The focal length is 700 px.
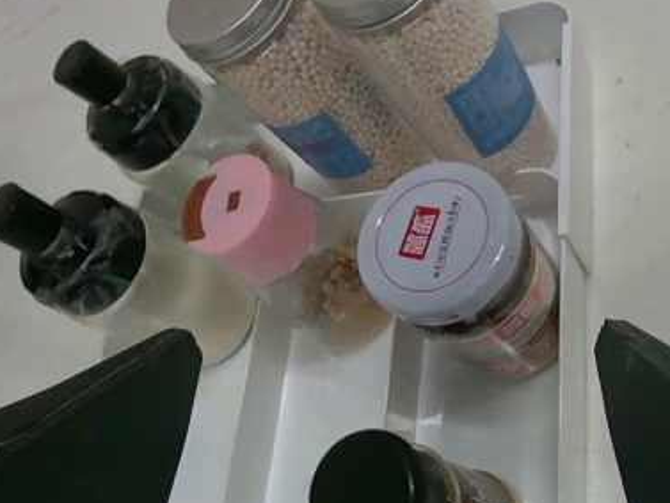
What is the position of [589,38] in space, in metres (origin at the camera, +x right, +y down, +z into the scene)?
(0.140, -0.118, 0.372)

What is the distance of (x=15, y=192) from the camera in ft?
1.02

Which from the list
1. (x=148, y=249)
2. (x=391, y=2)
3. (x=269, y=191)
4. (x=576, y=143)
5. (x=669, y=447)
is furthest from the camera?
(x=148, y=249)

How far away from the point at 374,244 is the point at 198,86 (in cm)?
16.9

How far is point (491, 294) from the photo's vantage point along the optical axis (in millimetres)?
239

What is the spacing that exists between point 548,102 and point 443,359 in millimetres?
149

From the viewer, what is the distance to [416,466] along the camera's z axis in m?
0.21

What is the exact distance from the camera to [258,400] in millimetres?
364

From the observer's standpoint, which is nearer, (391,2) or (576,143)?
(391,2)

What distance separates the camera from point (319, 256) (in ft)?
1.02

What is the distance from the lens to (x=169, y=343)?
13.8cm

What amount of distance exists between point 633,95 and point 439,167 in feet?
0.49

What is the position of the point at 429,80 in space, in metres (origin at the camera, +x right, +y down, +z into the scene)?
(0.038, -0.068, 0.277)

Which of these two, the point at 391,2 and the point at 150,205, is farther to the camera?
the point at 150,205

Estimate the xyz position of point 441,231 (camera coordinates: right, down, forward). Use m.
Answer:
(0.038, -0.007, 0.249)

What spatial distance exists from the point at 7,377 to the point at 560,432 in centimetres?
39.6

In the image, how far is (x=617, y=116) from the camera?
34.3 cm

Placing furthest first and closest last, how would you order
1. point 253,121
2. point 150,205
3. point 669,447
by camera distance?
1. point 253,121
2. point 150,205
3. point 669,447

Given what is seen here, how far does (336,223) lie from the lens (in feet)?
1.09

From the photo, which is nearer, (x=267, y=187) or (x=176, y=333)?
(x=176, y=333)

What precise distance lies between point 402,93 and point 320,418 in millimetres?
169

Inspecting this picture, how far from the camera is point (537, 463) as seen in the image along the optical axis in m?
0.29
